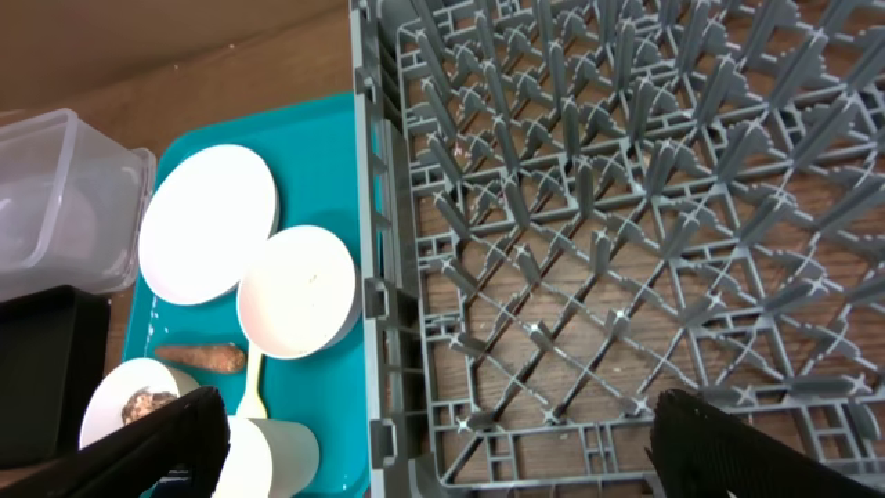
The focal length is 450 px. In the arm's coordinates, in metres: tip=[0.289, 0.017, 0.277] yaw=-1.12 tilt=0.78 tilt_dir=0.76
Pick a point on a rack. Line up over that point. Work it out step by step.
Rack: pixel (624, 208)
Where the gripper would land: (540, 395)
Error right in the image ≈ 0.077 m
Error up in the image ≈ 0.152 m
Image right, in the arm's axes = (cos(yaw), sin(yaw)) = (cos(-1.12), sin(-1.12)) = (0.436, -0.900)
Image up, in the arm's axes = (-sin(yaw), cos(yaw)) = (0.900, 0.436)
Move = error right × image right + error up × image up = 0.077 × (0.436, -0.900) + 0.152 × (0.900, 0.436) = (0.170, -0.003) m
New position = tip + move = (0.289, 0.017) + (0.170, -0.003) = (0.459, 0.014) m
Length of the move = √(0.170² + (-0.003)²) = 0.170 m
Lined up already (within 0.02 m)? 0.170 ≥ 0.02, so no
